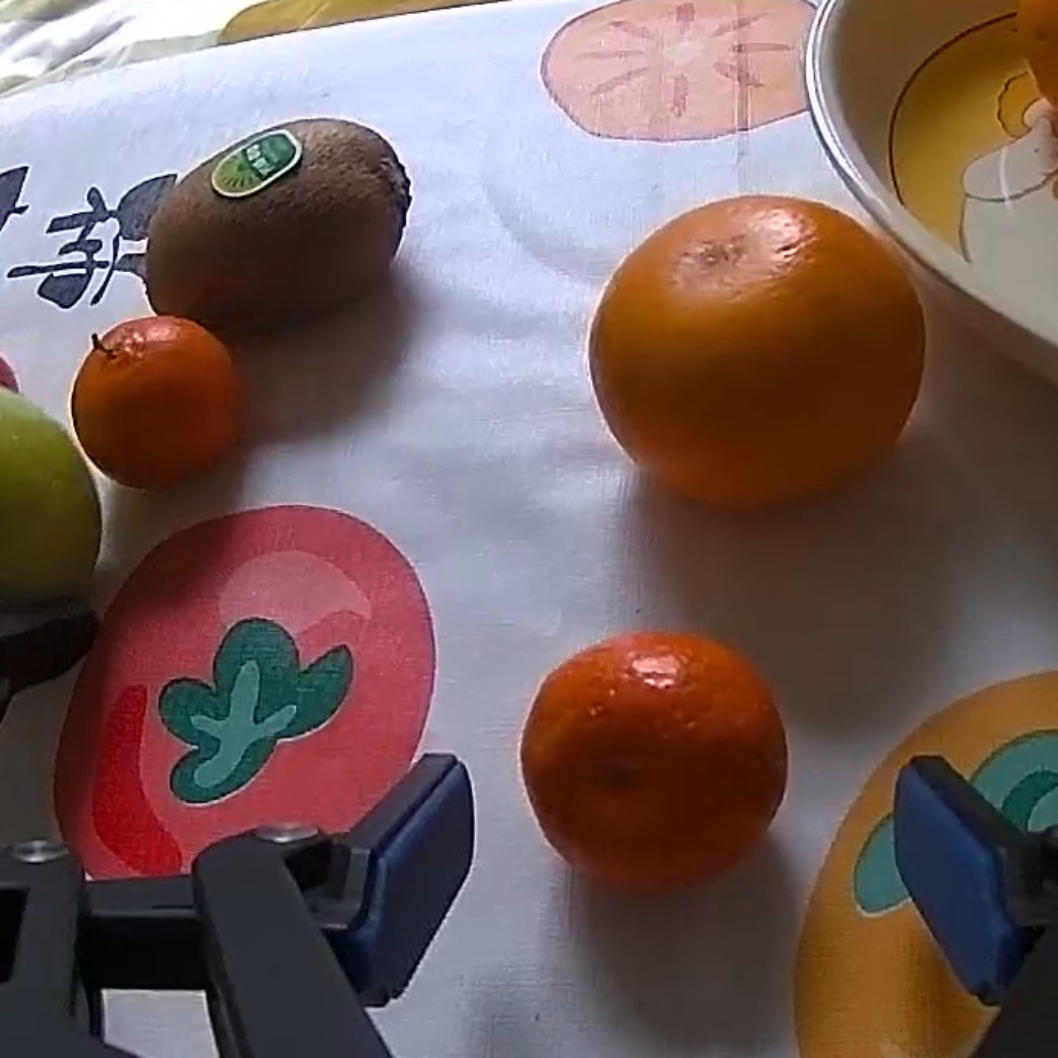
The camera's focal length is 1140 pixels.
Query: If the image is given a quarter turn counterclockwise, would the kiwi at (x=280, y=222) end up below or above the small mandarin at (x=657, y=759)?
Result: Below
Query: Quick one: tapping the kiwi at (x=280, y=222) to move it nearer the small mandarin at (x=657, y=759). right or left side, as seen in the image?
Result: Left
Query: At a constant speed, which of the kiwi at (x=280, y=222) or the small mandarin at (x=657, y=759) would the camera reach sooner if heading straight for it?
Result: The small mandarin
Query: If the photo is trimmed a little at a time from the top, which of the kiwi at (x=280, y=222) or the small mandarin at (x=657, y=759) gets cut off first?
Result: The kiwi
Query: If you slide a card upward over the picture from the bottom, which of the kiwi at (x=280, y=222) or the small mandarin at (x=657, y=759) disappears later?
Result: The kiwi
